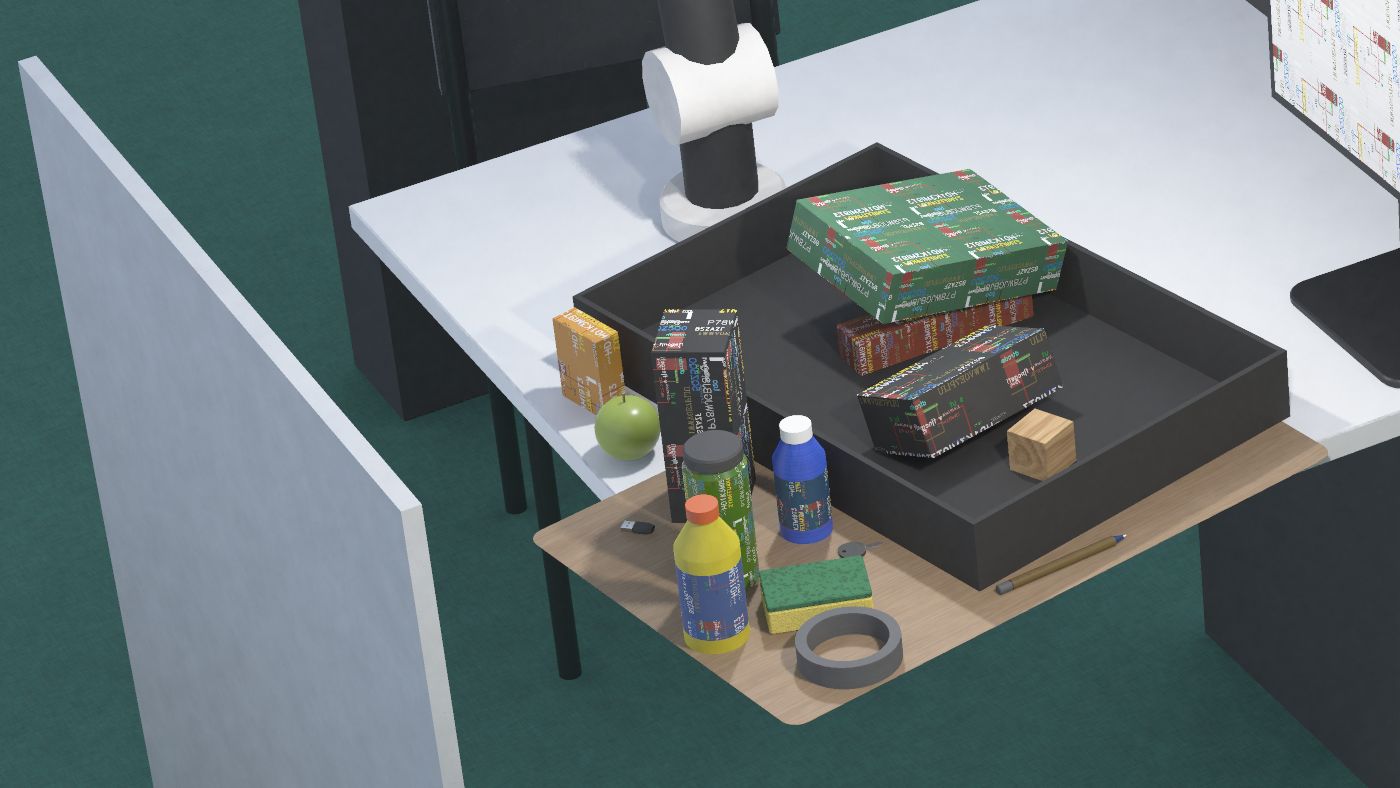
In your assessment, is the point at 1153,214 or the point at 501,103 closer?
the point at 1153,214

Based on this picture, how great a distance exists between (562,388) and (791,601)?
49.0 centimetres

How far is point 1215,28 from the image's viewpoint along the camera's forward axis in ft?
20.092

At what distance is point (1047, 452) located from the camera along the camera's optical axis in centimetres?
538.9

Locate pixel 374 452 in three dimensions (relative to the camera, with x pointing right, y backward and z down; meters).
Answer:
(-0.289, -5.062, 0.052)

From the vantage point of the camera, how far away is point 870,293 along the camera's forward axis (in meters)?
5.515

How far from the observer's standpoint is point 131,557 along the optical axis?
598.2cm

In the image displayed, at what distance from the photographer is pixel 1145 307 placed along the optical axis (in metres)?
5.572

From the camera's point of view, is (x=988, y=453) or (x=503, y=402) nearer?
(x=988, y=453)

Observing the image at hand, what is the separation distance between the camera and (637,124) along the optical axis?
19.925 ft

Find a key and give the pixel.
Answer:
(856, 549)

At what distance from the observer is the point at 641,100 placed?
24.040ft

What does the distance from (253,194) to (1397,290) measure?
2666 mm

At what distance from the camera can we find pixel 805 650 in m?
5.176

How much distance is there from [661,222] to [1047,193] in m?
0.400

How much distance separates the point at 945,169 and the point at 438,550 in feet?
4.615

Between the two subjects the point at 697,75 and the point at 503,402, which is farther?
the point at 503,402

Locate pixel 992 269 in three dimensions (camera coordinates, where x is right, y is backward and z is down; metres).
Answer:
(0.286, -5.567, -0.122)

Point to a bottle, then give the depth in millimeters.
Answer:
(710,580), 5184 millimeters
